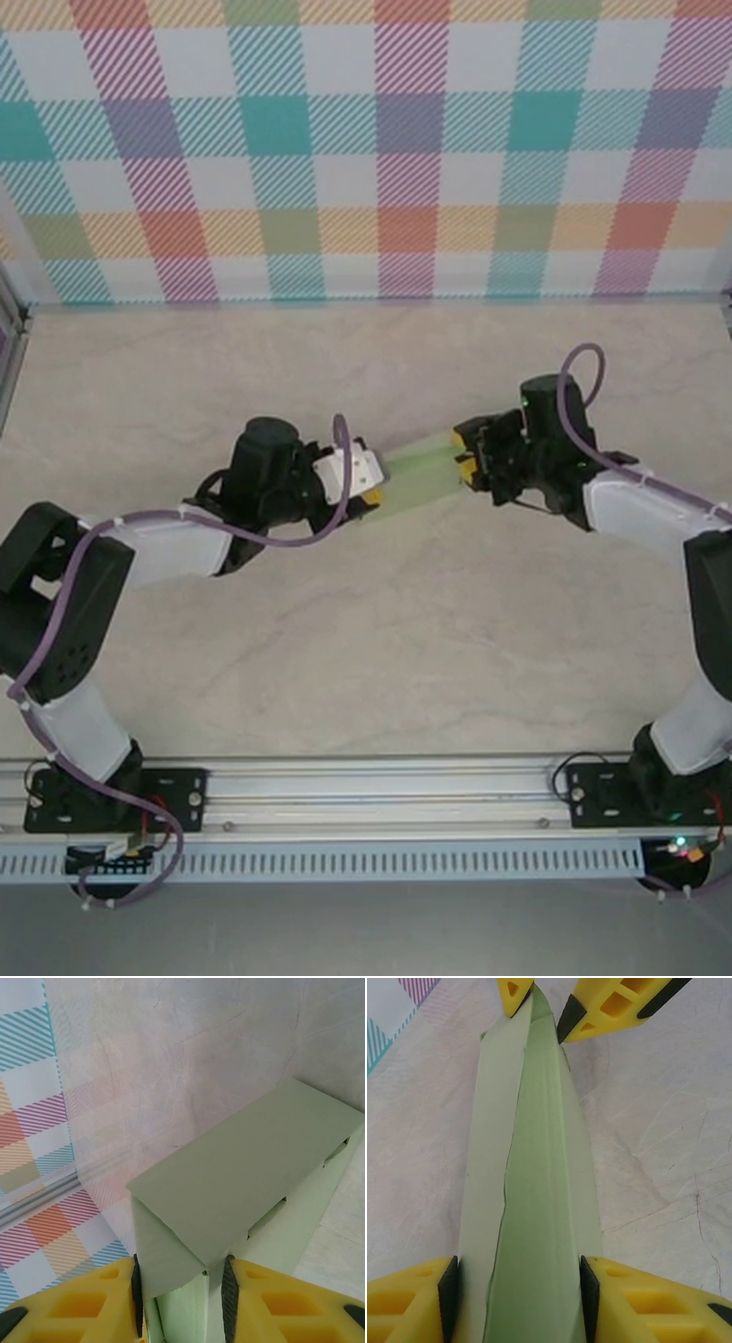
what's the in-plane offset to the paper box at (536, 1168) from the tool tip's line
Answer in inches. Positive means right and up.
(0.2, 1.1)
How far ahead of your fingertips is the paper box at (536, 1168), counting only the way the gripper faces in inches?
0.7
